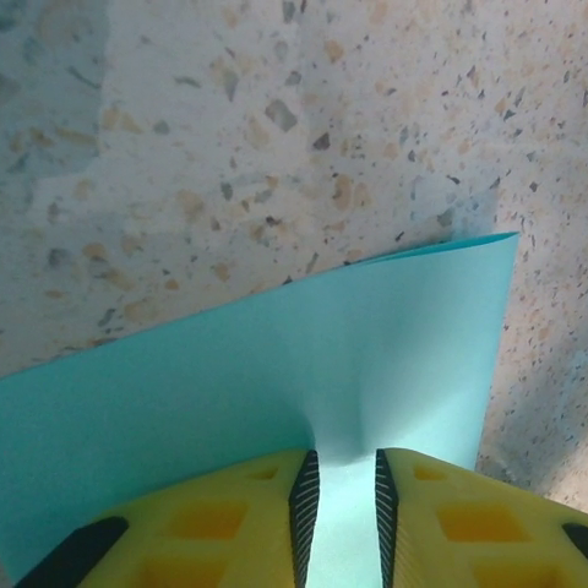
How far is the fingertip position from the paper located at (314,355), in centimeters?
Roughly 2.7 cm.
